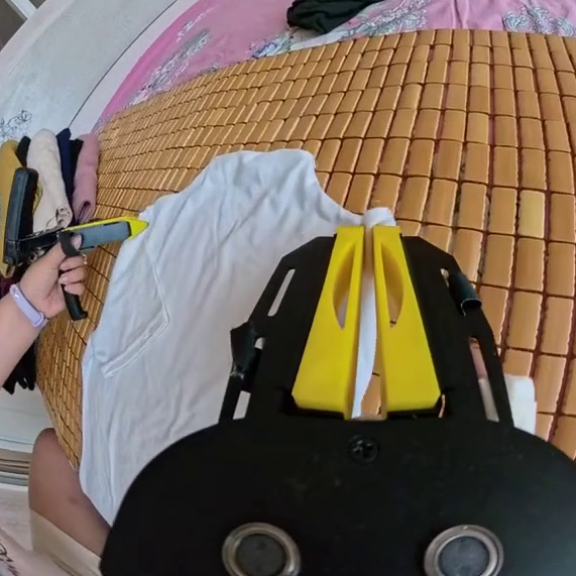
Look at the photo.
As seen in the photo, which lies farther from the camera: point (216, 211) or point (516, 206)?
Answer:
Point (216, 211) is further away.
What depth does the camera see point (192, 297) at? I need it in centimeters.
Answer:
Depth: 28.5 cm.
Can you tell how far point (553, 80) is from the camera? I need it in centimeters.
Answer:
The depth is 12.5 cm.
